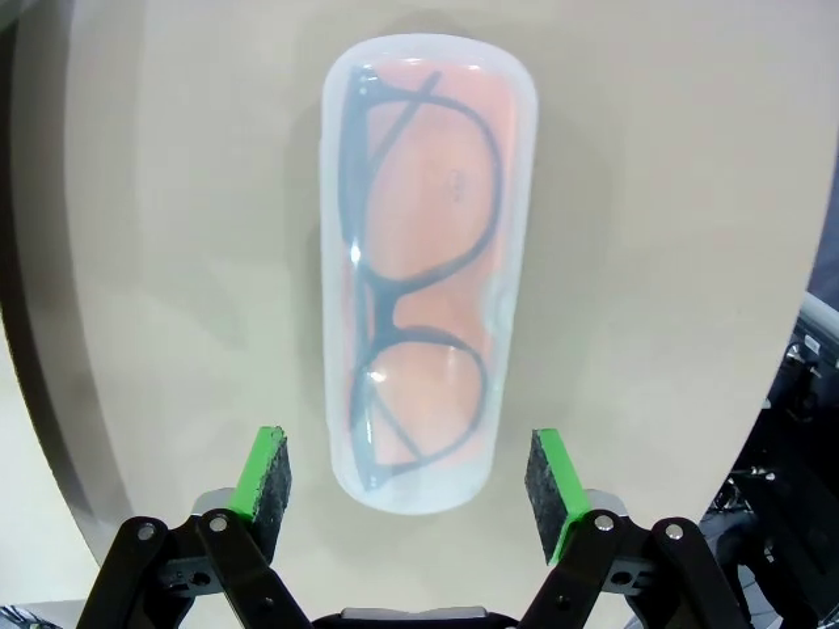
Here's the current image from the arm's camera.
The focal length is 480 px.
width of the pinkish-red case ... 6.8 centimetres
